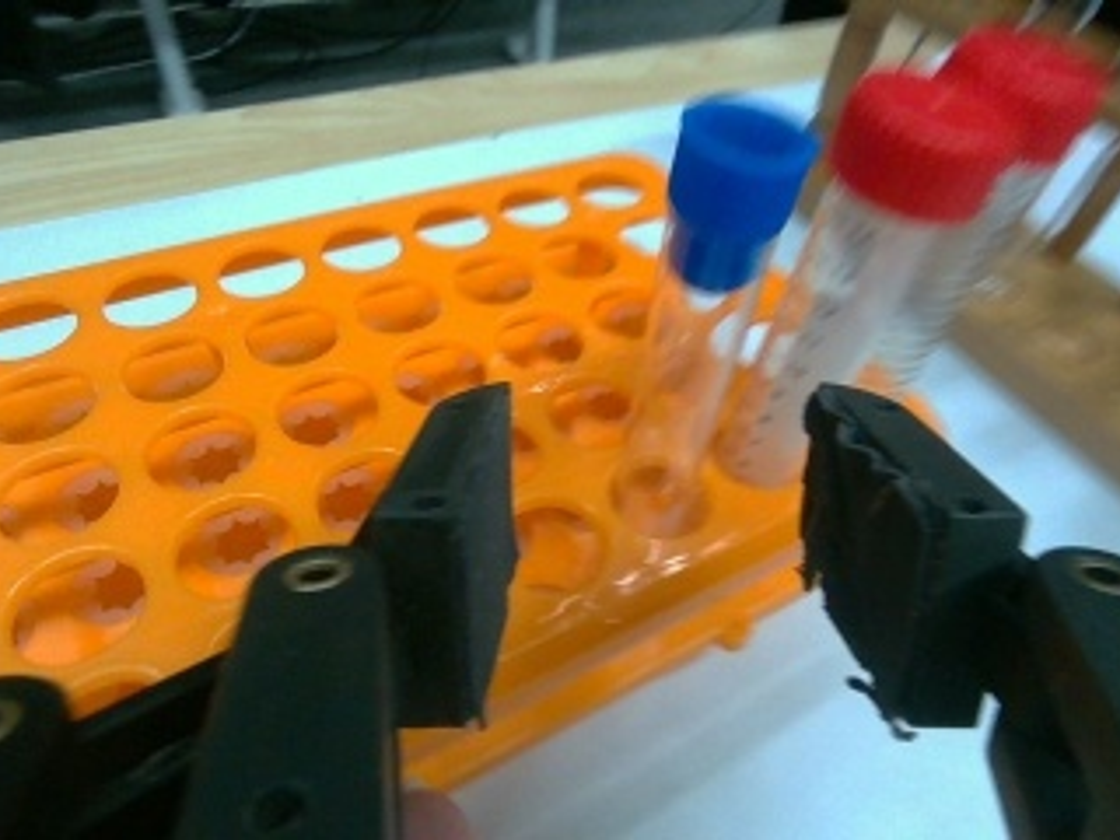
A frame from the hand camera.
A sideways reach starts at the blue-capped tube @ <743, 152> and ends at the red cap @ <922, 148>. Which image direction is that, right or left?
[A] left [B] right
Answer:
B
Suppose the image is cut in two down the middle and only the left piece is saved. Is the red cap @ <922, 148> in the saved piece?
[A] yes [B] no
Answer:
B
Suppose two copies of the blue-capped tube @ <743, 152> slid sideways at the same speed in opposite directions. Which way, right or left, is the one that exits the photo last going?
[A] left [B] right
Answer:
A
